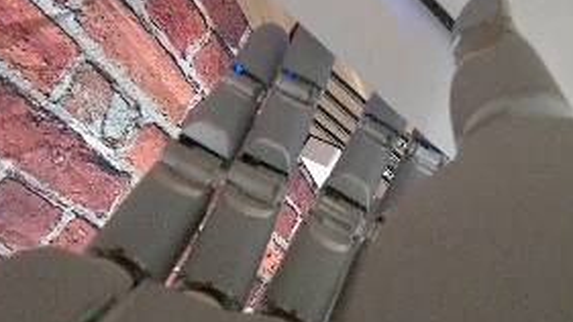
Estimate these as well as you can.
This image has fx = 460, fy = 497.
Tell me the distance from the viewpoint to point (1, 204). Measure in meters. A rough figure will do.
It's 0.49 m away.
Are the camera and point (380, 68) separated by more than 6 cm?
yep
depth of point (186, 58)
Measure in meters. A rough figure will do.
It's 0.62 m away.
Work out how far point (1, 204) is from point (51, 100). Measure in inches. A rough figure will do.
roughly 4 in
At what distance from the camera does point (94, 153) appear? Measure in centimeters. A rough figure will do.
About 56 cm from the camera.
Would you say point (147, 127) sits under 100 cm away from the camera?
yep
